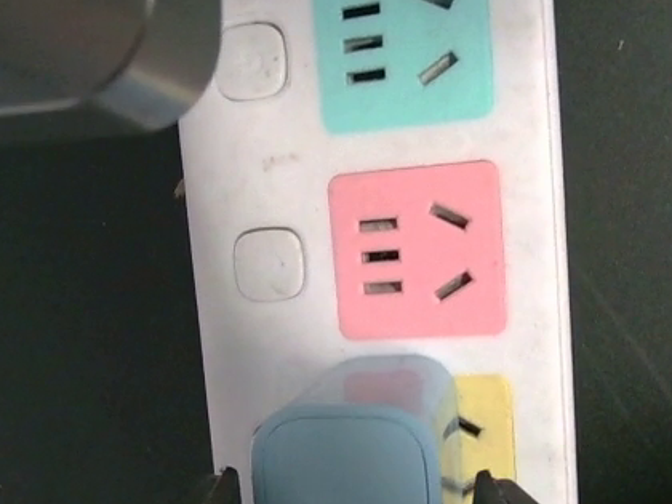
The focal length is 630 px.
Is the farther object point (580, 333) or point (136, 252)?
point (136, 252)

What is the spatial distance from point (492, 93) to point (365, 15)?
2.9 centimetres

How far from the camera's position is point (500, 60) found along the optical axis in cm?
11.8

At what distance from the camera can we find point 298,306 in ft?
0.425

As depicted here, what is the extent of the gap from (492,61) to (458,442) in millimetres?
72

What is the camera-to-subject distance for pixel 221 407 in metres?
0.135

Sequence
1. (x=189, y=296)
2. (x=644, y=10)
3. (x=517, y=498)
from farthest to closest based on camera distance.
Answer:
1. (x=189, y=296)
2. (x=644, y=10)
3. (x=517, y=498)

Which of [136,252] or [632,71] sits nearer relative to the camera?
[632,71]

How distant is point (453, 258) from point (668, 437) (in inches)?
2.85

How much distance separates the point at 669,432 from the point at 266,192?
0.354ft

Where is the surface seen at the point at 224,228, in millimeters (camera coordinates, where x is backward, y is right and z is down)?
(-133, -23, -5)

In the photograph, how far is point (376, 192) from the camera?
0.409ft

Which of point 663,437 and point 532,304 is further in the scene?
point 663,437

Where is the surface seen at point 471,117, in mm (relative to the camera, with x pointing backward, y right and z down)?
(-120, 26, -25)

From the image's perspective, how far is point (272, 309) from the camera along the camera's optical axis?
131 mm

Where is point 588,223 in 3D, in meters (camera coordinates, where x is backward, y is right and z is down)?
(-0.145, 0.059, -0.007)

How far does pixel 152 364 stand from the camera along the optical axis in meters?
0.173

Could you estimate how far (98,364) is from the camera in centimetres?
17.7

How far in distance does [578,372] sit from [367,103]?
0.080 metres

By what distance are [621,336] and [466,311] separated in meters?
0.048

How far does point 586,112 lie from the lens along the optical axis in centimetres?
14.4

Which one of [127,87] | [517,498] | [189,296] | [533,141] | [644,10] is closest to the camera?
[127,87]

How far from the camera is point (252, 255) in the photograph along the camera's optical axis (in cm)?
13.1
